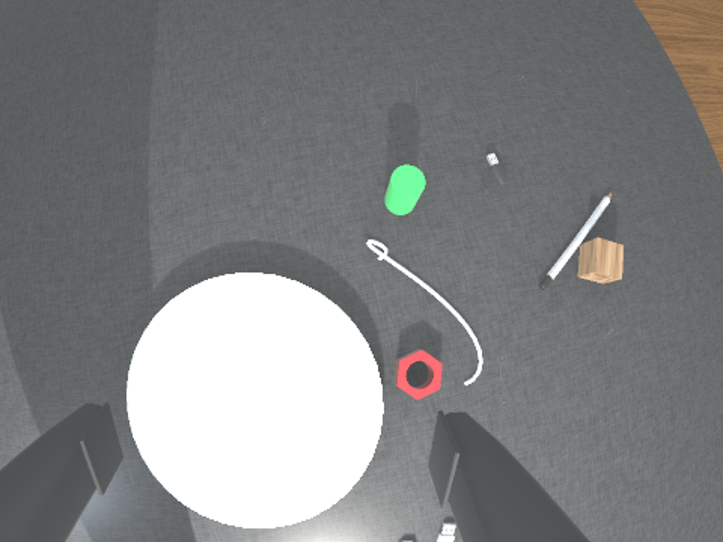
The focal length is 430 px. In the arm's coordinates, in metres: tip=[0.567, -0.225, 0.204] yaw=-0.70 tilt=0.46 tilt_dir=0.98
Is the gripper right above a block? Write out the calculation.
Block: pixel (601, 261)
Where the gripper would land: (319, 367)
Error right in the image ≈ 0.275 m
Error up in the image ≈ 0.091 m
Image right, in the arm's axes = (cos(yaw), sin(yaw)) = (cos(-0.70), sin(-0.70)) = (0.765, -0.644)
Image up, in the arm's axes = (-sin(yaw), cos(yaw)) = (0.644, 0.765)
Move = error right * image right + error up * image up = 0.275 * (0.765, -0.644) + 0.091 * (0.644, 0.765) = (0.269, -0.107) m
Goal = tip + move = (0.567, -0.225) + (0.269, -0.107) = (0.836, -0.332) m
Length of the move = sqrt(0.269^2 + (-0.107)^2) = 0.289 m
Lined up (within 0.02 m)? 0.289 >= 0.02, so no
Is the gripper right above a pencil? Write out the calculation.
Pencil: pixel (574, 244)
Where the gripper would land: (319, 367)
Error right in the image ≈ 0.260 m
Error up in the image ≈ 0.113 m
Image right, in the arm's axes = (cos(yaw), sin(yaw)) = (cos(-0.70), sin(-0.70)) = (0.765, -0.644)
Image up, in the arm's axes = (-sin(yaw), cos(yaw)) = (0.644, 0.765)
Move = error right * image right + error up * image up = 0.260 * (0.765, -0.644) + 0.113 * (0.644, 0.765) = (0.272, -0.081) m
Goal = tip + move = (0.567, -0.225) + (0.272, -0.081) = (0.839, -0.306) m
Length of the move = sqrt(0.272^2 + (-0.081)^2) = 0.284 m
Lined up (within 0.02 m)? 0.284 >= 0.02, so no
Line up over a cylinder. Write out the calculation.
Cylinder: pixel (404, 190)
Where the gripper would land: (319, 367)
Error right in the image ≈ 0.074 m
Error up in the image ≈ 0.148 m
Image right, in the arm's axes = (cos(yaw), sin(yaw)) = (cos(-0.70), sin(-0.70)) = (0.765, -0.644)
Image up, in the arm's axes = (-sin(yaw), cos(yaw)) = (0.644, 0.765)
Move = error right * image right + error up * image up = 0.074 * (0.765, -0.644) + 0.148 * (0.644, 0.765) = (0.152, 0.066) m
Goal = tip + move = (0.567, -0.225) + (0.152, 0.066) = (0.719, -0.159) m
Length of the move = sqrt(0.152^2 + 0.066^2) = 0.166 m
Lined up to begin with (within 0.02 m)? 0.166 >= 0.02, so no
